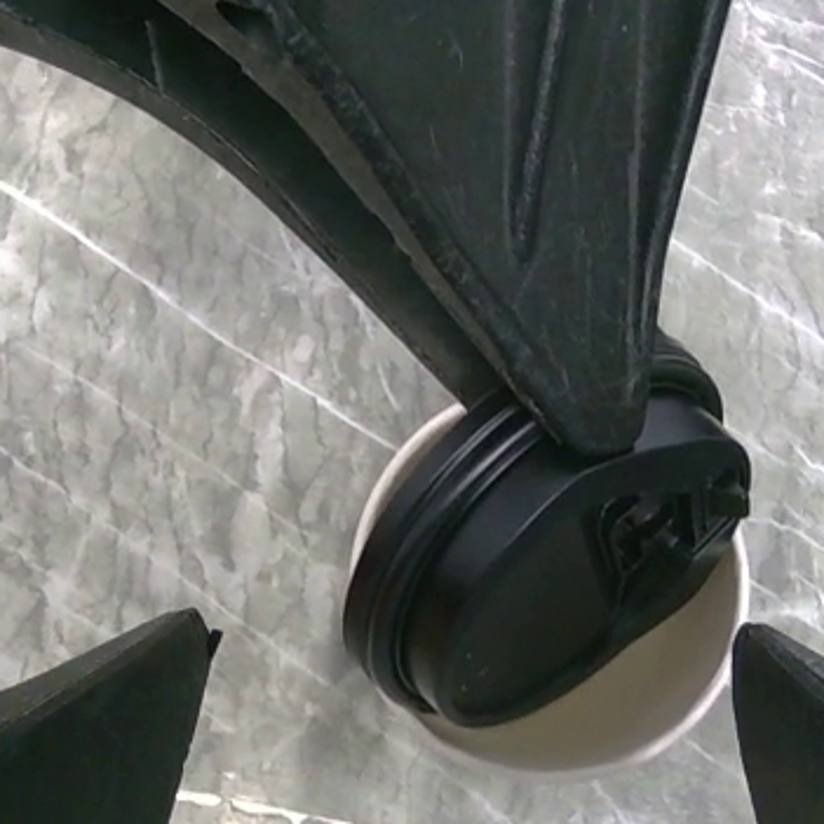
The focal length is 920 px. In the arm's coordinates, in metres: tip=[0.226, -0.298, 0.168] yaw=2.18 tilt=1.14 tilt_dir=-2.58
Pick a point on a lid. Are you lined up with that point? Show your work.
Lid: at (541, 588)
Spot straight below the gripper: (463, 648)
Error right in the image ≈ 0.013 m
Error up in the image ≈ 0.012 m
Image right, in the arm's axes = (cos(yaw), sin(yaw)) = (cos(2.18), sin(2.18)) = (-0.572, 0.820)
Image up, in the arm's axes = (-sin(yaw), cos(yaw)) = (-0.820, -0.572)
Move = error right · image right + error up · image up = 0.013 · (-0.572, 0.820) + 0.012 · (-0.820, -0.572) = (-0.017, 0.004) m
Target = tip + move = (0.226, -0.298) + (-0.017, 0.004) = (0.209, -0.294) m
Length of the move = √((-0.017)² + 0.004²) = 0.017 m
Lined up (within 0.02 m)? 0.017 < 0.02, so yes
